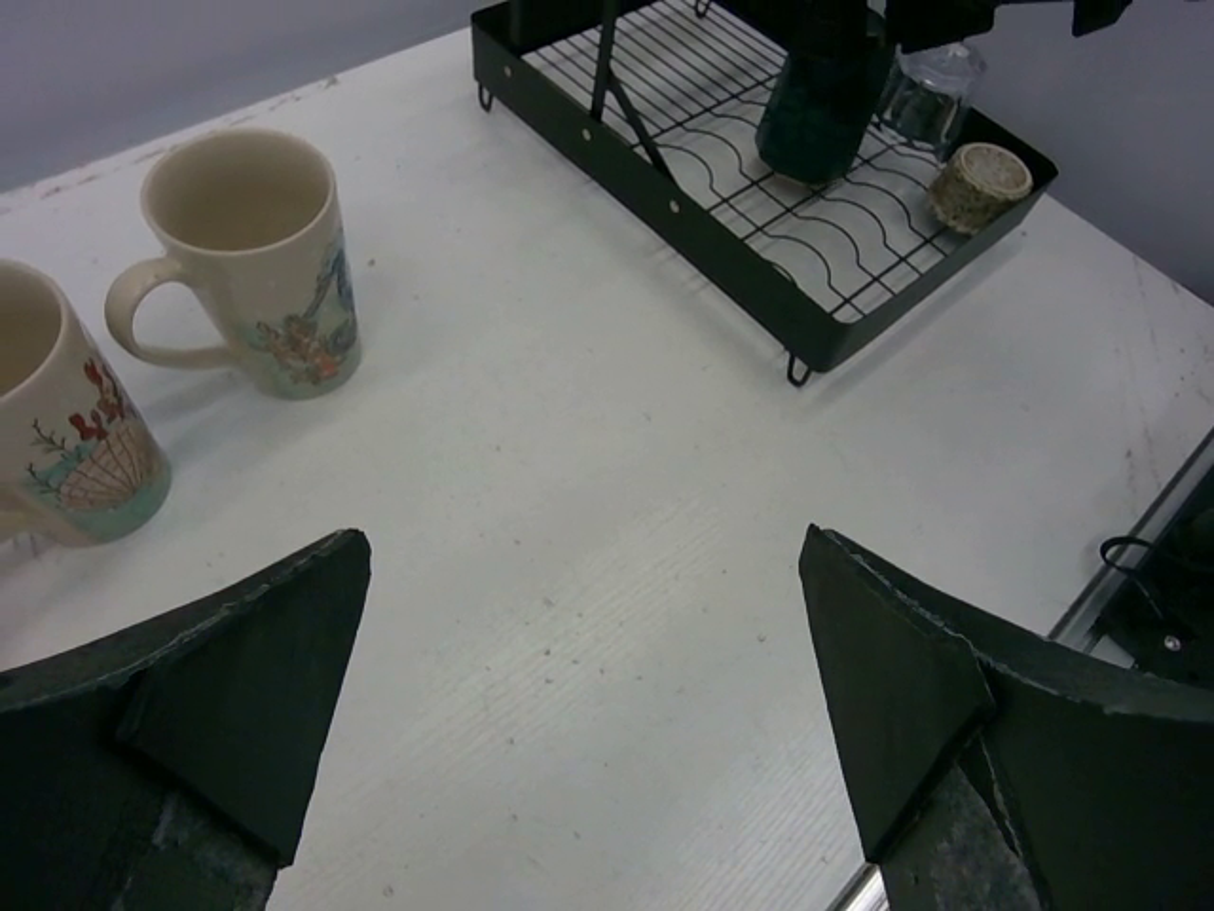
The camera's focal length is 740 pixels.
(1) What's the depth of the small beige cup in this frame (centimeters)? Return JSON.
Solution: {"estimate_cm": 55.9}
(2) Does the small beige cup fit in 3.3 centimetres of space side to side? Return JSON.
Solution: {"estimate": false}
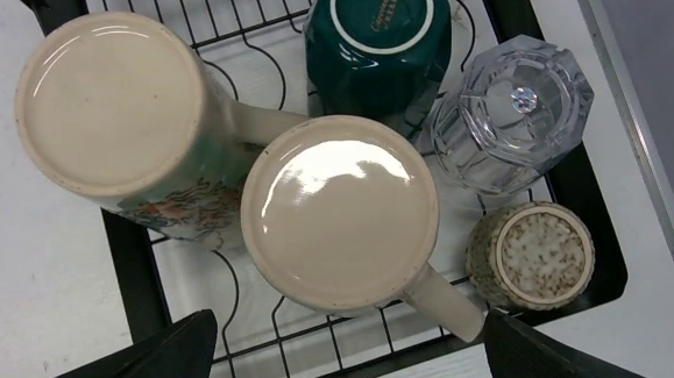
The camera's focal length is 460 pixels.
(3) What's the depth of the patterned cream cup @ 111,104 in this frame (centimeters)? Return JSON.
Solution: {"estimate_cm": 17.5}
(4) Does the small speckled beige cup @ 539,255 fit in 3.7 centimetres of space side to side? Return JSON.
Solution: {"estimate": false}
